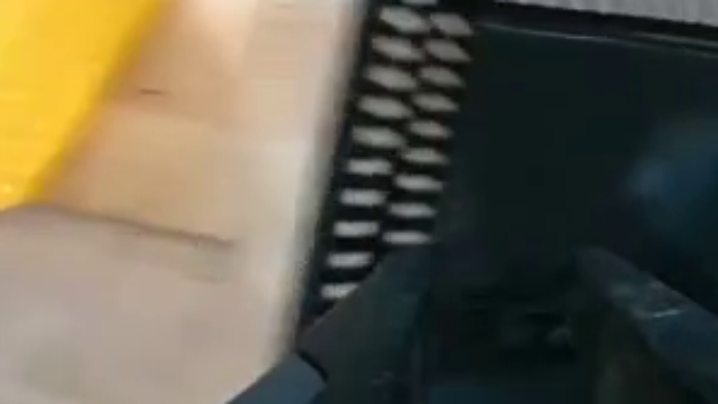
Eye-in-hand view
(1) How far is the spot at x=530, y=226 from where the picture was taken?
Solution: 20.0 centimetres
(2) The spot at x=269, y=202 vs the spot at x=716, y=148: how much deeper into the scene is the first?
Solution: 4.5 centimetres
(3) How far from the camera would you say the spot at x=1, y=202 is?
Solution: 23.9 centimetres
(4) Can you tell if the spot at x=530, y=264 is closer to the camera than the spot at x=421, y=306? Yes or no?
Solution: no
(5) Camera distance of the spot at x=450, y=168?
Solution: 20.8 centimetres
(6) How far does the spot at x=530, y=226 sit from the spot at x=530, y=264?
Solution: 1.0 centimetres
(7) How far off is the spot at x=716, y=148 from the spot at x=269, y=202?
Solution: 12.2 centimetres
